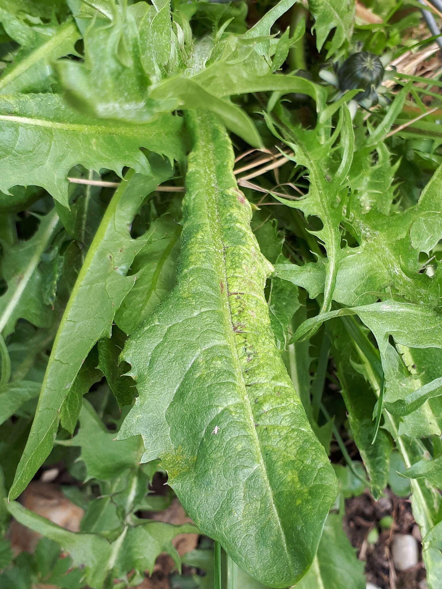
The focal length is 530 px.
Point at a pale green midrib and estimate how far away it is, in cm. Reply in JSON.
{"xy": [230, 329], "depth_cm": 13.6}
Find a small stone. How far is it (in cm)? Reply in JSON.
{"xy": [404, 551], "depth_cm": 23.5}
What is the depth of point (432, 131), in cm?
19.4
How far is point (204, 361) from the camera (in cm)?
13.1
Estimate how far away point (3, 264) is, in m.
0.18
